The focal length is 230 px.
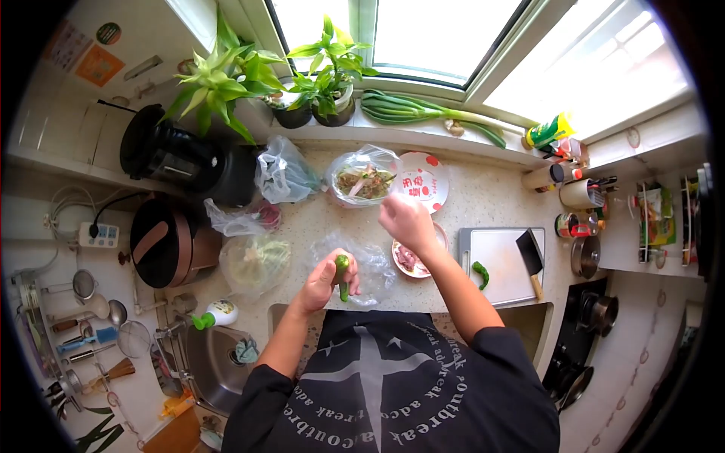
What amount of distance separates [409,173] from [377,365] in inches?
23.02

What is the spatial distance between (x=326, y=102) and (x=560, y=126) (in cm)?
60.4

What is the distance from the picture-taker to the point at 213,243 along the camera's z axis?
0.65m

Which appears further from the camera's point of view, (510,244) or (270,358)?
(510,244)

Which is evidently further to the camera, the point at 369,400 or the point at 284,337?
the point at 284,337

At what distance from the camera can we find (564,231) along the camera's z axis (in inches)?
26.46

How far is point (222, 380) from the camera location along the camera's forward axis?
0.85 meters

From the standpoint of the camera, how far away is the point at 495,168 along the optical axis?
75.6 cm

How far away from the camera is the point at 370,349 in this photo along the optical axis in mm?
375

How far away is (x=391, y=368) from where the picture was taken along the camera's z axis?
0.31 metres

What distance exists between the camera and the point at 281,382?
13.37 inches

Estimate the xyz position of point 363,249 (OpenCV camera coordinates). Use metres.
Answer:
(0.022, 0.085, 0.716)

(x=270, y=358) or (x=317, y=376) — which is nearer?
(x=317, y=376)

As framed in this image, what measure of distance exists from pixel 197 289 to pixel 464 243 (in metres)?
1.01

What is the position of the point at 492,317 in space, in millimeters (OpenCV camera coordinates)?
(255, 180, 354)

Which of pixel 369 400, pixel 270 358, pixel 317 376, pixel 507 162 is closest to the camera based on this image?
pixel 369 400

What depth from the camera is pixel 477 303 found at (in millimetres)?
359

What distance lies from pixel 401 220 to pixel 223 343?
1.08m

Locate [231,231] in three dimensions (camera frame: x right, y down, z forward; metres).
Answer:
(-0.348, 0.028, 0.589)

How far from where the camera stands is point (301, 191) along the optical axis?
0.65 m

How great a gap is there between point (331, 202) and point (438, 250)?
0.44m

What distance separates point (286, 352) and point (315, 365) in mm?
60

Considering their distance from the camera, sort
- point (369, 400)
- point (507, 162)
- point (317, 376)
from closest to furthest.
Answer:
point (369, 400) → point (317, 376) → point (507, 162)
